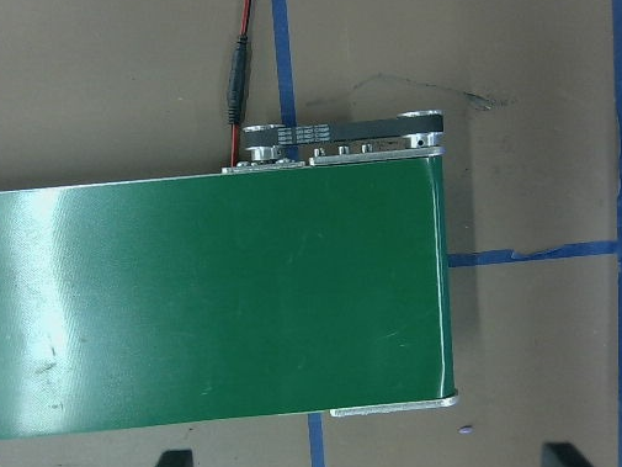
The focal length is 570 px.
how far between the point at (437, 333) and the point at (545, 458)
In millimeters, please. 215 millimeters.
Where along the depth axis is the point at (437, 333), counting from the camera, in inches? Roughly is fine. 14 inches.
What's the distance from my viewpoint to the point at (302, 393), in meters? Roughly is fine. 0.36 meters.
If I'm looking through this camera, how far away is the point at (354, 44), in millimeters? 398 millimeters.
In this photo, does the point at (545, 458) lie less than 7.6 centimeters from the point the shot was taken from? No.
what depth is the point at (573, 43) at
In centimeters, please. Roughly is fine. 40 centimeters.
